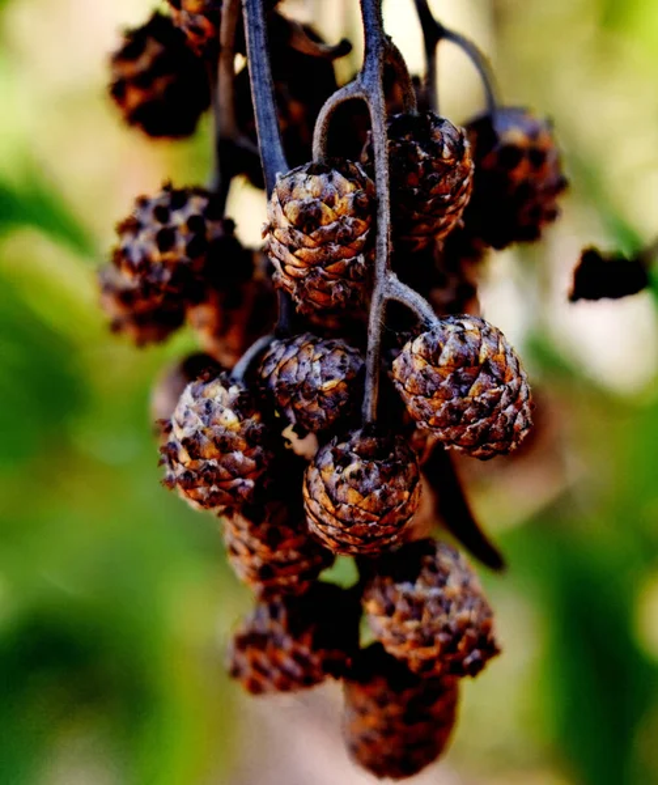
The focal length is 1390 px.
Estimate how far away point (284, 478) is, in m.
0.144
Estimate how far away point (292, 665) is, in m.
0.161
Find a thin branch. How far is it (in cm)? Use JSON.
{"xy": [458, 509], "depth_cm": 16.0}
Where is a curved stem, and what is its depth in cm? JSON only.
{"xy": [329, 113], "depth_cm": 12.9}
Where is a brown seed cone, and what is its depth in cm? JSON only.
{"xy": [322, 234], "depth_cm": 12.7}
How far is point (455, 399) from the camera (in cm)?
12.6
